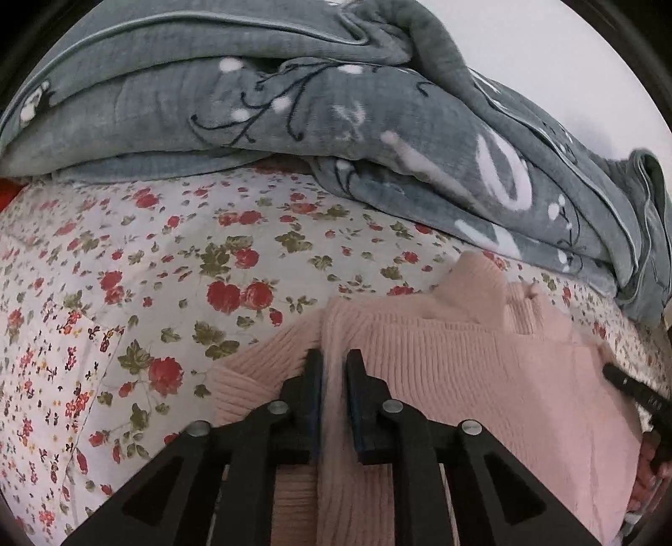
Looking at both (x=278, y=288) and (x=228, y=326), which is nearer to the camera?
(x=228, y=326)

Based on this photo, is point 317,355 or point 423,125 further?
point 423,125

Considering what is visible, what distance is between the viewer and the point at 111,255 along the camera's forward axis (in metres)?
0.144

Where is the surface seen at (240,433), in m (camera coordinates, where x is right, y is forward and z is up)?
(-0.027, 0.065, -0.042)

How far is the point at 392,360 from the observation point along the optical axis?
0.127 m

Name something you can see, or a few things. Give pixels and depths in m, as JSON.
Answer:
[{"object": "pale pink ribbed knit sweater", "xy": [461, 369], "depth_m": 0.128}]

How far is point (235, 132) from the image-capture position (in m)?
0.178

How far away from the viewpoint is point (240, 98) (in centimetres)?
15.6

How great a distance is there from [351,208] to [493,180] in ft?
0.458

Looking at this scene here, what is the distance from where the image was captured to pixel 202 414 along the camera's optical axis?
4.02 inches

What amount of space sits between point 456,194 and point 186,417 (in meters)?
0.262

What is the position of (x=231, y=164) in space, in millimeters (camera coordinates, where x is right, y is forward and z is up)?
(-104, 229, 132)

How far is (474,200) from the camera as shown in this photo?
0.681ft

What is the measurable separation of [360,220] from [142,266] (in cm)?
18.0

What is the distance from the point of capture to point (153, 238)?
0.165m

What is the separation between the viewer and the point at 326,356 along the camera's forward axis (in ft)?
0.388

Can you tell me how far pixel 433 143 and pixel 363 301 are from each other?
0.142 meters

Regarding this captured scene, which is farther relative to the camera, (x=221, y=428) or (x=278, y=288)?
(x=278, y=288)
